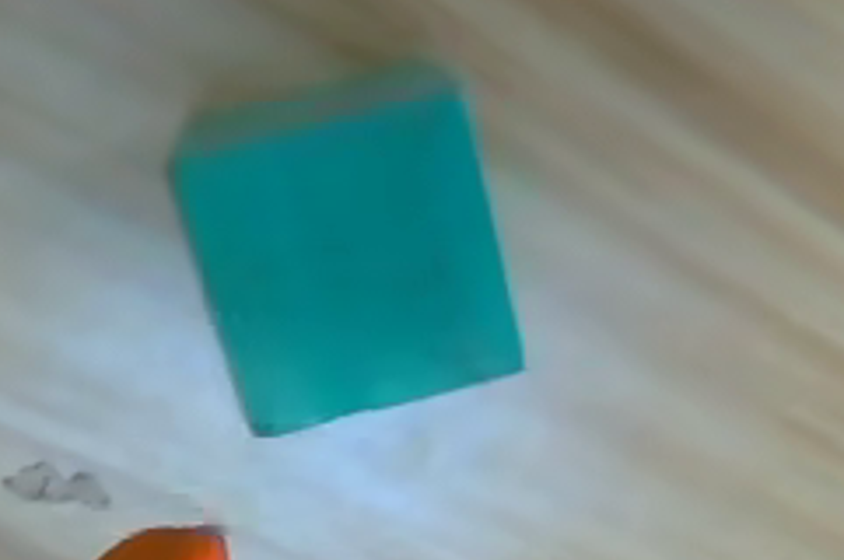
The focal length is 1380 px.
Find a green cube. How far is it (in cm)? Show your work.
Location: (334, 201)
Endpoints: (205, 284), (487, 212)
Apparent size = sqrt((487 - 205)^2 + (284 - 212)^2) = 291 px
True size ≈ 3.9 cm
Depth = focal length * true size / apparent size = 1380 * 3.9 / 291 = 18.5 cm
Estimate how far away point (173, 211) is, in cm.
22.0
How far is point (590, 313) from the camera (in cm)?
23.9
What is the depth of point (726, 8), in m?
0.222
